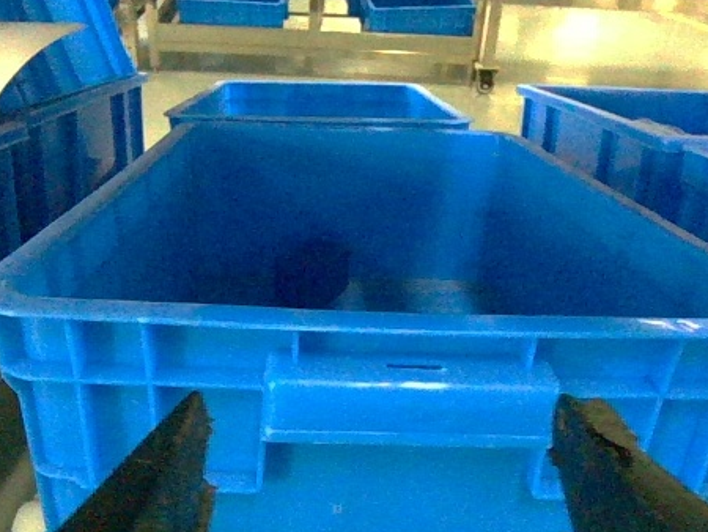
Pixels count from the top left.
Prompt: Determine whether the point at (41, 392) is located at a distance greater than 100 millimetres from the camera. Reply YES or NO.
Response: YES

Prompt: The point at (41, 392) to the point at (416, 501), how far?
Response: ~151 millimetres

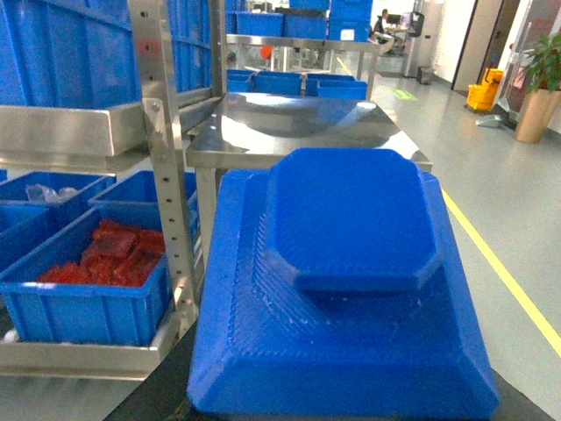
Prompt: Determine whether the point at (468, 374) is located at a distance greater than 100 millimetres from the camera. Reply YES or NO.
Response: NO

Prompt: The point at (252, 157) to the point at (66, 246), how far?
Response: ~646 millimetres

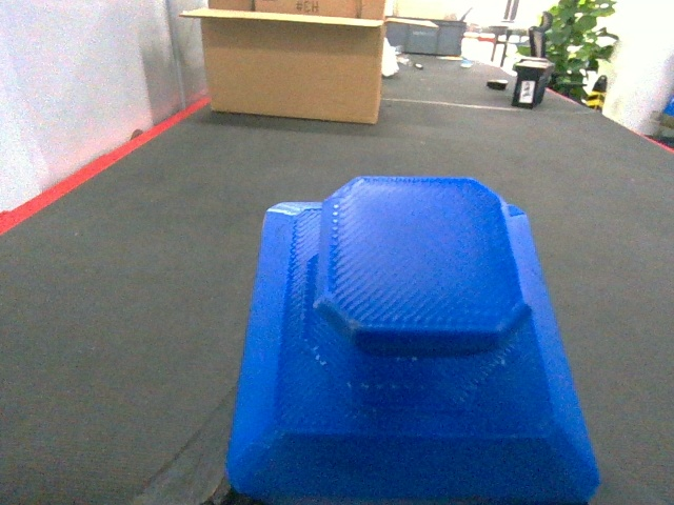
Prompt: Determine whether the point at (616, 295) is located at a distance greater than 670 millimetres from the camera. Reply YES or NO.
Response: NO

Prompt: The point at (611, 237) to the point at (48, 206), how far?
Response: ~867 millimetres

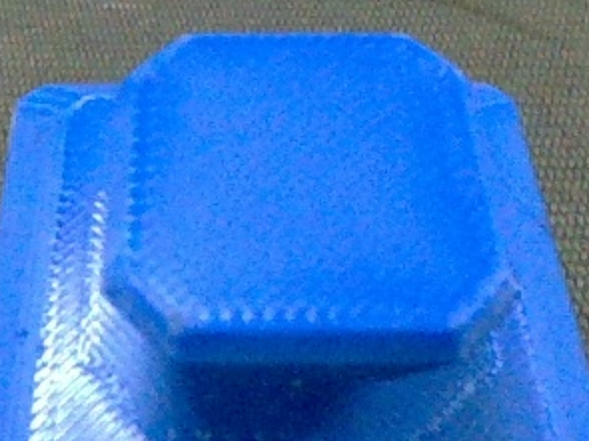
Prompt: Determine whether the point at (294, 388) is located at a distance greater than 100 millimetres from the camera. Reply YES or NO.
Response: NO

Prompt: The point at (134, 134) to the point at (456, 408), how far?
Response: ~32 millimetres

